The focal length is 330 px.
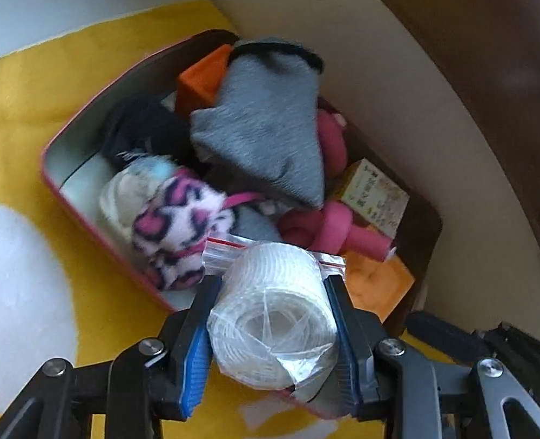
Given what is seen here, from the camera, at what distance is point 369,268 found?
209 millimetres

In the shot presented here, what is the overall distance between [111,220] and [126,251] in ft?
0.067

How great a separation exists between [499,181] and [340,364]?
0.568ft

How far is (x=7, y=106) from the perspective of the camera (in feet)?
0.666

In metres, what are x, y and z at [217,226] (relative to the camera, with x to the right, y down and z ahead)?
(-0.026, 0.004, 0.162)

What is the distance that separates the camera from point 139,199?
17.8 centimetres

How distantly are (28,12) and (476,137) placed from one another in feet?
1.414

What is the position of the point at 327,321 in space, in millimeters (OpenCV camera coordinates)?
(16, 29, 90)

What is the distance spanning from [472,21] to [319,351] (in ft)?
0.604

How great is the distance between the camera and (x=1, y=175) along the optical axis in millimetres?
191

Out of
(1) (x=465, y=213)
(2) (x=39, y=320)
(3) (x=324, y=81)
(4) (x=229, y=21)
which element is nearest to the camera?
(2) (x=39, y=320)

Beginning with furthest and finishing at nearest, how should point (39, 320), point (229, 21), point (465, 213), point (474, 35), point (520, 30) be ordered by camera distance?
point (229, 21) > point (465, 213) > point (39, 320) > point (474, 35) > point (520, 30)

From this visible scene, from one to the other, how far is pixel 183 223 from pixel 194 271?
0.034 meters

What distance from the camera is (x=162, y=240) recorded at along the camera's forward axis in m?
0.136

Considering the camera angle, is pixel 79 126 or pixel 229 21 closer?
pixel 79 126

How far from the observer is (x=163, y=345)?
0.270 feet

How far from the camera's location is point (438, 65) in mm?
172

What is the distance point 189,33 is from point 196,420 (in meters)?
0.331

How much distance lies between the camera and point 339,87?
0.253 metres

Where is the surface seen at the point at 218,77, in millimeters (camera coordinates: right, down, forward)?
(-36, -98, 215)

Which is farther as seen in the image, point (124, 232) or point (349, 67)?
point (349, 67)

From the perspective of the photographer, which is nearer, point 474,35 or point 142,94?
point 474,35

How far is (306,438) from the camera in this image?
21.1cm
